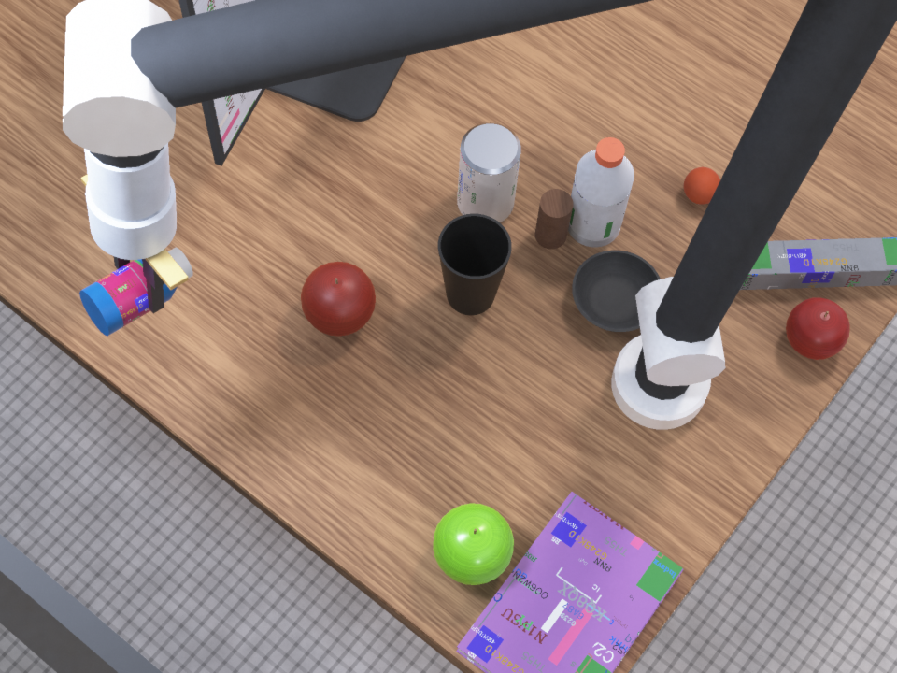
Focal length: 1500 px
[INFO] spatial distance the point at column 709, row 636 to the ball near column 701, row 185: 0.98 m
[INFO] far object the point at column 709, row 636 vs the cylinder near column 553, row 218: the point at column 709, row 636
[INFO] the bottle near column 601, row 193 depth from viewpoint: 1.61 m
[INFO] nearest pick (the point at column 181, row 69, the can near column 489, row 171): the point at column 181, row 69
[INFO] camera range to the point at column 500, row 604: 1.52 m
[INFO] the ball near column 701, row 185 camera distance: 1.71 m
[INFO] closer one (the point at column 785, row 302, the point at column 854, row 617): the point at column 785, row 302
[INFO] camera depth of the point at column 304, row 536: 1.56 m
